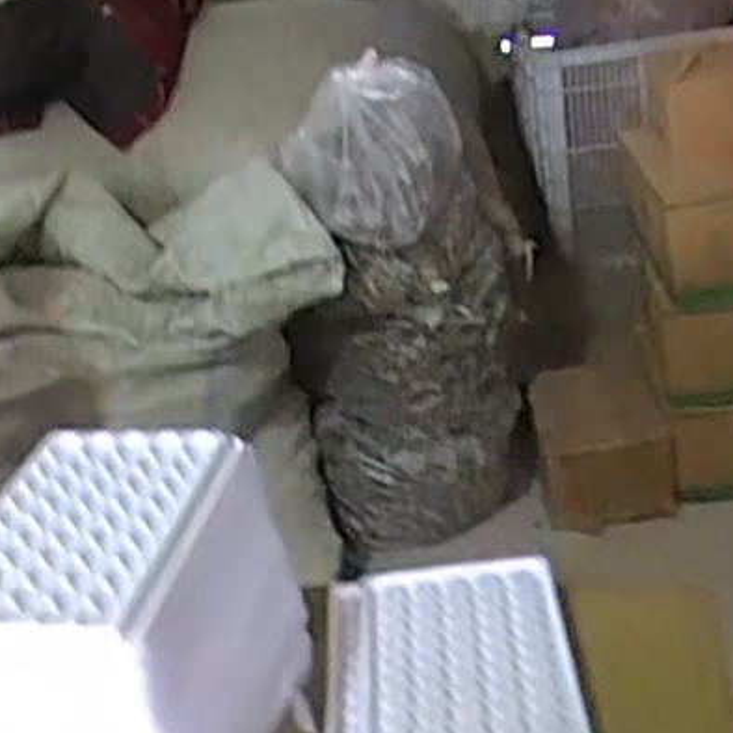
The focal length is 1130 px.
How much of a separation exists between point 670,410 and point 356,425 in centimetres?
50.0

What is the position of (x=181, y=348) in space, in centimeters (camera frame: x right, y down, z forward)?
(-26.4, -2.5, 161.4)

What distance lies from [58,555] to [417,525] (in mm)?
1420

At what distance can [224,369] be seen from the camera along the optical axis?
1.643 m

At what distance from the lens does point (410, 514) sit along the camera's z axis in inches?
71.49

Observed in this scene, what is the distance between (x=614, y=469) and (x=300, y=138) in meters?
0.742

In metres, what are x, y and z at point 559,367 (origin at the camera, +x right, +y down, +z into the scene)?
(0.338, 0.001, 2.003)

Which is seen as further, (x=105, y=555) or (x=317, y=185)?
(x=317, y=185)

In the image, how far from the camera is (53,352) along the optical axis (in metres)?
1.571

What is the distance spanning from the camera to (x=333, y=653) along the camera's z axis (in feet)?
1.819

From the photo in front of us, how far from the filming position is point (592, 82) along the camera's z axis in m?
2.646

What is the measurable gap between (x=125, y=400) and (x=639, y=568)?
82.7 cm

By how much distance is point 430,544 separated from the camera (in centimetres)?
182.0

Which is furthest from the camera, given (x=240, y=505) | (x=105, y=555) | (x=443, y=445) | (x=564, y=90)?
(x=564, y=90)

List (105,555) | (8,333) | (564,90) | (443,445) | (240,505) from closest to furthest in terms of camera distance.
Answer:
1. (105,555)
2. (240,505)
3. (8,333)
4. (443,445)
5. (564,90)

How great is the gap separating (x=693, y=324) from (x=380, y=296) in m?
0.462

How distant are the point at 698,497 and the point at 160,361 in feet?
3.008

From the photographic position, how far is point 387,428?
180.6cm

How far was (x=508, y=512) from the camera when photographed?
1.807 m

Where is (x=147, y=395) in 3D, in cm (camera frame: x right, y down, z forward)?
(-31.2, 4.1, 161.8)

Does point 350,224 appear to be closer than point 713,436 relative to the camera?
Yes

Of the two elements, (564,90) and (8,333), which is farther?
(564,90)

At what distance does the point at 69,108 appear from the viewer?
210.0cm
